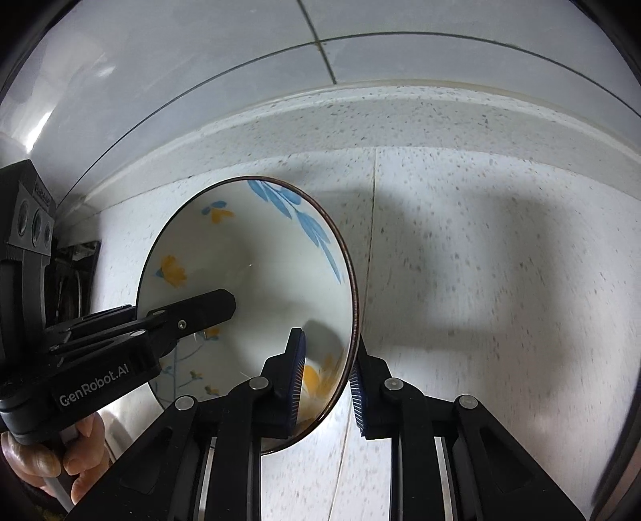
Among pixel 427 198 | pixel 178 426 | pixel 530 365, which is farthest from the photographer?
pixel 427 198

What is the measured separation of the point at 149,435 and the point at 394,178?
0.205 metres

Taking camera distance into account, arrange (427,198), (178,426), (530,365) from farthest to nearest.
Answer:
(427,198), (530,365), (178,426)

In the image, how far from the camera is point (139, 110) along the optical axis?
0.167 meters

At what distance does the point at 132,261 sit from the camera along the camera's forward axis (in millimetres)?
288

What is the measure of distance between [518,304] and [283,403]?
15.2cm

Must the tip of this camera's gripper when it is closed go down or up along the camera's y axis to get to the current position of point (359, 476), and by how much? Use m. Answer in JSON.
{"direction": "down", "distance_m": 0.106}

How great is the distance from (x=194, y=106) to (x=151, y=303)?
181 millimetres

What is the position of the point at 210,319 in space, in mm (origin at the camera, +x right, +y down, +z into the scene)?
(-65, 25, 133)

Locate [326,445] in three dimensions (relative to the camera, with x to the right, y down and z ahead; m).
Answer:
(0.002, 0.121, 0.149)

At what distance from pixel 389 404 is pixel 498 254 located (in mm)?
134

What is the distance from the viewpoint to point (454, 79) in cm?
11.8

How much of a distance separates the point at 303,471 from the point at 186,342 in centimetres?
12.9

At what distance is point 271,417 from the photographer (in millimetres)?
63

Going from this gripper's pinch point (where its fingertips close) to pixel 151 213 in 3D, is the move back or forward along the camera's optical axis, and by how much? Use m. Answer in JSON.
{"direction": "forward", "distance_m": 0.166}

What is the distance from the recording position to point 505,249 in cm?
13.8

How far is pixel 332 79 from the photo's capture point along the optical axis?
145mm

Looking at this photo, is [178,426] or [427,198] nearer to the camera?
[178,426]

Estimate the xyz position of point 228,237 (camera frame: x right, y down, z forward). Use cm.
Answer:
(-5.2, -2.1, 13.2)

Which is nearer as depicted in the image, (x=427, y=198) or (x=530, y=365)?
(x=530, y=365)

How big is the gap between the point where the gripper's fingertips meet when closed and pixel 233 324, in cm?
5.5

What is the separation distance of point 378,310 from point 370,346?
23mm

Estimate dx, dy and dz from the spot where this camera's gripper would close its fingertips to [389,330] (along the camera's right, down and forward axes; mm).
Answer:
(41, -2, 23)

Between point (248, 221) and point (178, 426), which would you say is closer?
point (178, 426)

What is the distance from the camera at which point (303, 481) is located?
0.145 metres

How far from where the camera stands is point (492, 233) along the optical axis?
144 mm

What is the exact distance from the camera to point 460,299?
0.143 m
